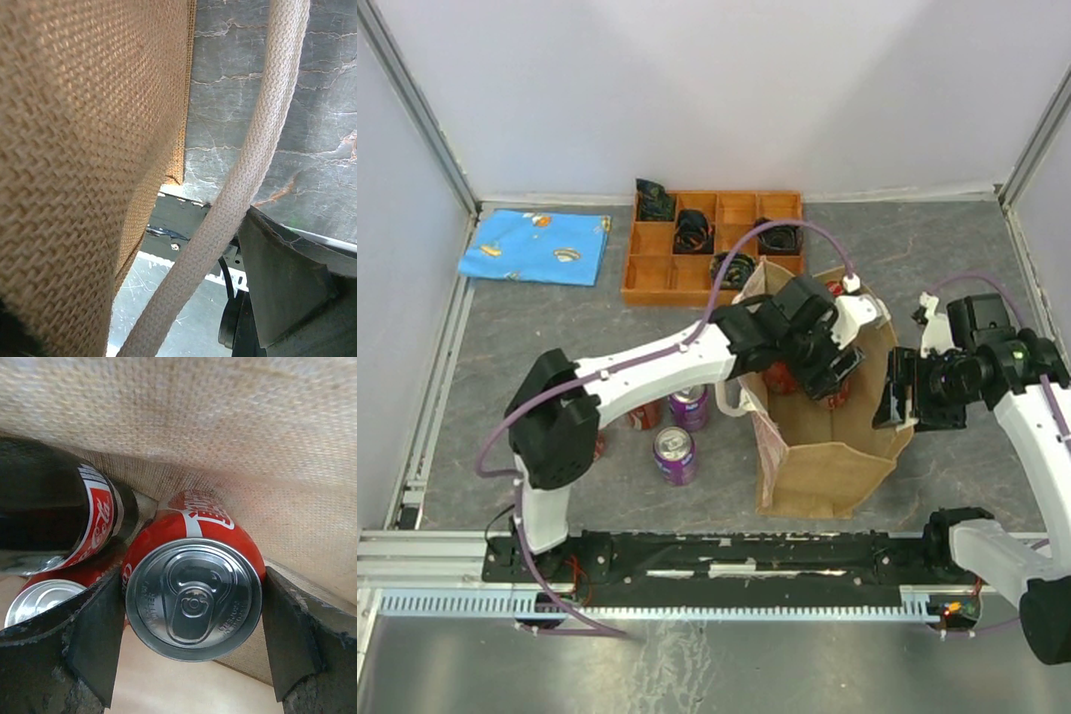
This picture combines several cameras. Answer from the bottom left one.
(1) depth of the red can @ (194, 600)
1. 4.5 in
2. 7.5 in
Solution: 1.
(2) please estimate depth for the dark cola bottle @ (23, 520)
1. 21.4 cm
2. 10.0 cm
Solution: 2.
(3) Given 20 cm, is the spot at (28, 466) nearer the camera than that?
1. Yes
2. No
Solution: 1.
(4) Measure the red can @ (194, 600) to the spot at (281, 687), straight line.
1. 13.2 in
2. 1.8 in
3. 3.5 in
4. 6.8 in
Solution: 2.
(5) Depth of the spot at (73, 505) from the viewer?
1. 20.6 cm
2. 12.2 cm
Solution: 2.
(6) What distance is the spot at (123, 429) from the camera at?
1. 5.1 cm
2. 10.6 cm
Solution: 2.
